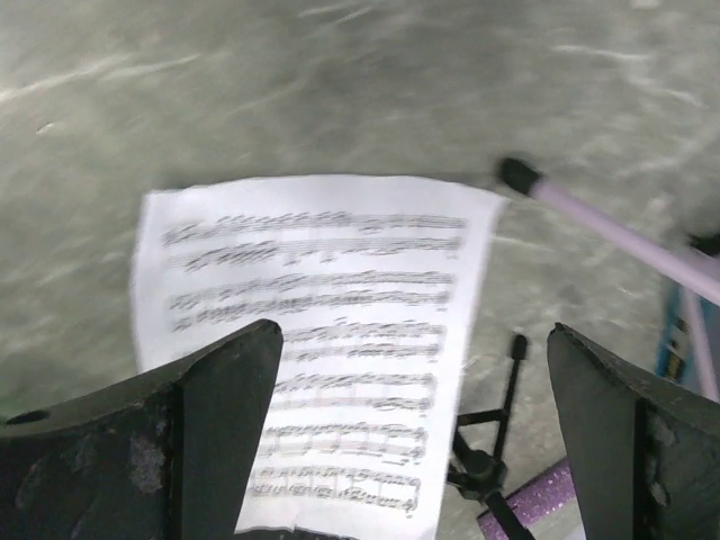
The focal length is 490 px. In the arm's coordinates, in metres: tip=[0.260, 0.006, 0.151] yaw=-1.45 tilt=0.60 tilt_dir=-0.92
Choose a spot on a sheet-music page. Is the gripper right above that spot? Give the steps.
Sheet-music page: pixel (339, 255)
Going straight down, the gripper lands at: (283, 172)
Gap right in the image ≈ 0.024 m
Gap up in the image ≈ -0.059 m
Image right, in the arm's axes = (cos(yaw), sin(yaw)) = (cos(-1.45), sin(-1.45)) = (0.121, -0.993)
Image up, in the arm's axes = (-sin(yaw), cos(yaw)) = (0.993, 0.121)
Move = gap right × image right + gap up × image up = 0.024 × (0.121, -0.993) + (-0.059) × (0.993, 0.121) = (-0.056, -0.031) m
New position = tip + move = (0.260, 0.006) + (-0.056, -0.031) = (0.204, -0.025) m
Length of the move = √((-0.056)² + (-0.031)²) = 0.064 m
Lined up (within 0.02 m)? 0.064 ≥ 0.02, so no
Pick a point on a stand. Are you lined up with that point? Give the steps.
Stand: pixel (477, 477)
Going straight down, the gripper lands at: (283, 172)
Gap right in the image ≈ 0.092 m
Gap up in the image ≈ -0.245 m
Image right, in the arm's axes = (cos(yaw), sin(yaw)) = (cos(-1.45), sin(-1.45)) = (0.121, -0.993)
Image up, in the arm's axes = (-sin(yaw), cos(yaw)) = (0.993, 0.121)
Move = gap right × image right + gap up × image up = 0.092 × (0.121, -0.993) + (-0.245) × (0.993, 0.121) = (-0.232, -0.121) m
New position = tip + move = (0.260, 0.006) + (-0.232, -0.121) = (0.028, -0.115) m
Length of the move = √((-0.232)² + (-0.121)²) = 0.262 m
Lined up (within 0.02 m)? 0.262 ≥ 0.02, so no
